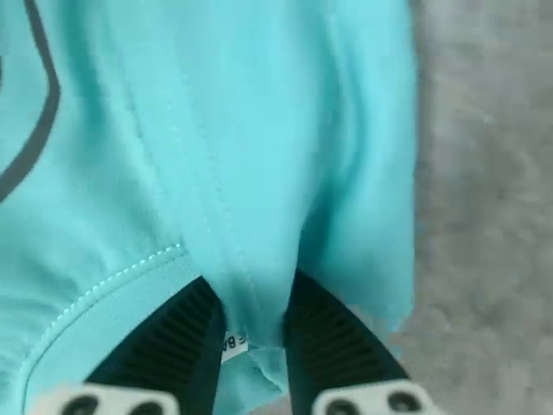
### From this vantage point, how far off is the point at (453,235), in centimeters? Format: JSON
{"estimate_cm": 12.6}

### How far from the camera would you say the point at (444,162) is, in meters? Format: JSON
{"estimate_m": 0.116}

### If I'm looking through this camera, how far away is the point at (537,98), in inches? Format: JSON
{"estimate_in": 4.3}

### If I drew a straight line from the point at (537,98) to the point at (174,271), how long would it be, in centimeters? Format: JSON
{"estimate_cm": 12.2}

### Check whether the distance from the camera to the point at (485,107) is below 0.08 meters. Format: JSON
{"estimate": false}

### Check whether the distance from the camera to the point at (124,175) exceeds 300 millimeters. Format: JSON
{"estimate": false}

